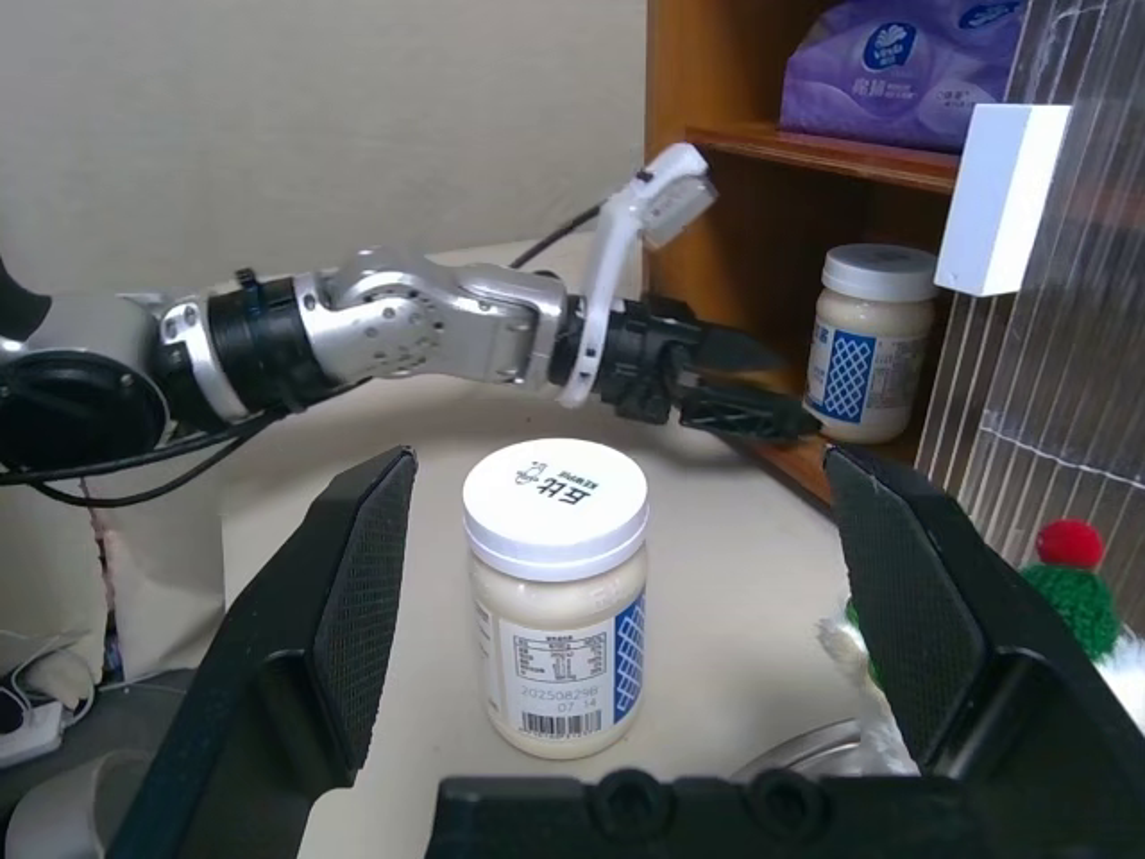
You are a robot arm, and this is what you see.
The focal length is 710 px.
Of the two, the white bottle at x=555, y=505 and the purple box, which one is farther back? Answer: purple box
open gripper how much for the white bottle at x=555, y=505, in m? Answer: 0.049
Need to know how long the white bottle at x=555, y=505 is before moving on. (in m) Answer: 0.099
